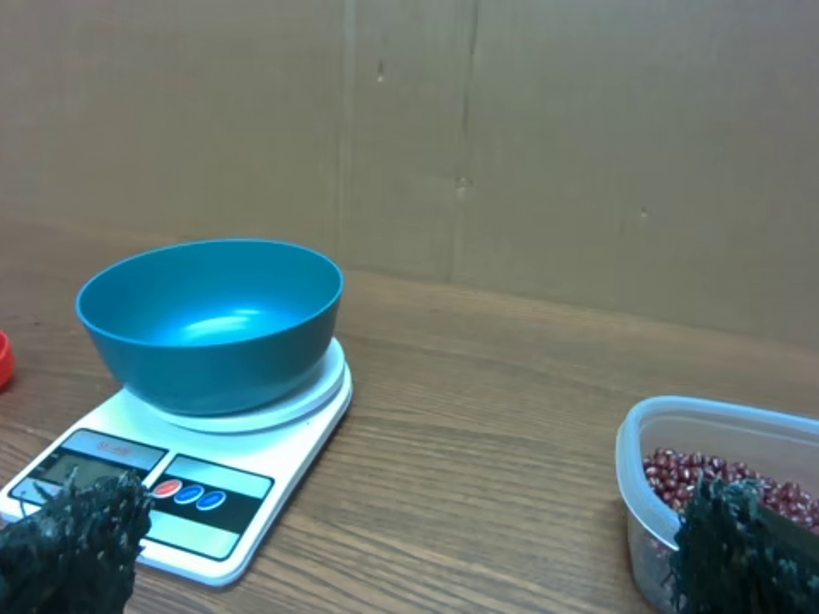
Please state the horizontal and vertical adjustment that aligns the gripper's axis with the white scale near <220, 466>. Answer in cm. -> left by 12.0 cm; down by 15.4 cm
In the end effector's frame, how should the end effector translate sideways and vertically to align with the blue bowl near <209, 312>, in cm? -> left by 17.1 cm; down by 11.9 cm
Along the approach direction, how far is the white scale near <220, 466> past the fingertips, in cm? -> 18.7 cm
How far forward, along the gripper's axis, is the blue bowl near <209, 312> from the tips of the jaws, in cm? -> 32.9 cm
